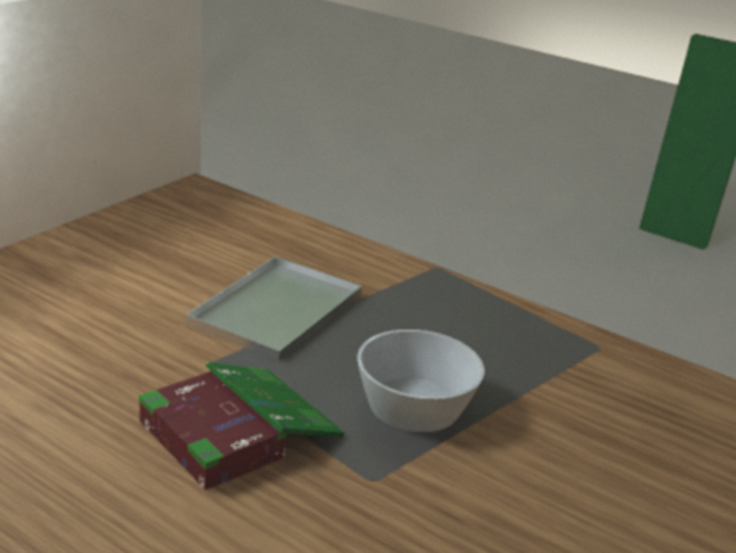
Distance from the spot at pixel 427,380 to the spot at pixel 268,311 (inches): 8.7 inches
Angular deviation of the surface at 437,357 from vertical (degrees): 18 degrees
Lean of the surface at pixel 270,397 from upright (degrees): 65 degrees
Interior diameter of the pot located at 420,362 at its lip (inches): 4.8 inches
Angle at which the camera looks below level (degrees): 28 degrees
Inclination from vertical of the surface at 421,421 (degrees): 20 degrees
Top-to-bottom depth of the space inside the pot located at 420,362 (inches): 2.0 inches
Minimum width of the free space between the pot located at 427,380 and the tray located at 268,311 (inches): 4.0 inches
